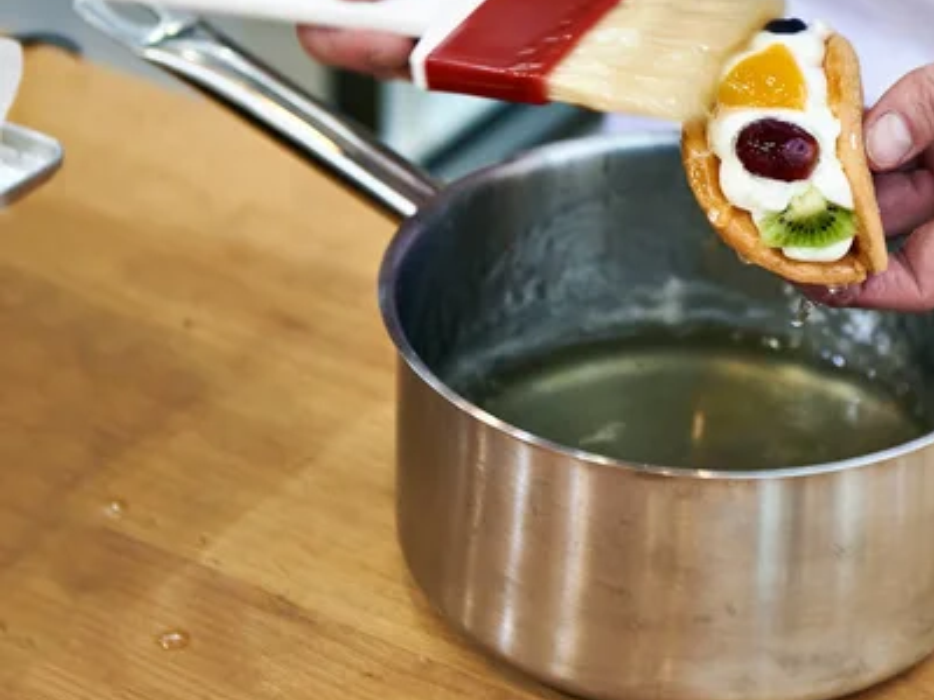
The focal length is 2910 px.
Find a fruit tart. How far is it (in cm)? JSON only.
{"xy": [790, 157], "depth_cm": 87.5}
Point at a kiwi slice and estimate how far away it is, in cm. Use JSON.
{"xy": [806, 222], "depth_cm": 88.1}
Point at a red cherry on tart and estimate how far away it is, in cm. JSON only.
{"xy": [776, 150], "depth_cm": 87.8}
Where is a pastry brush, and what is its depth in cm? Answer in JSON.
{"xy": [479, 22], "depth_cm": 90.8}
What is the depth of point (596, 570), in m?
0.824
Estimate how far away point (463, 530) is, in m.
0.847
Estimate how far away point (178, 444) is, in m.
0.966
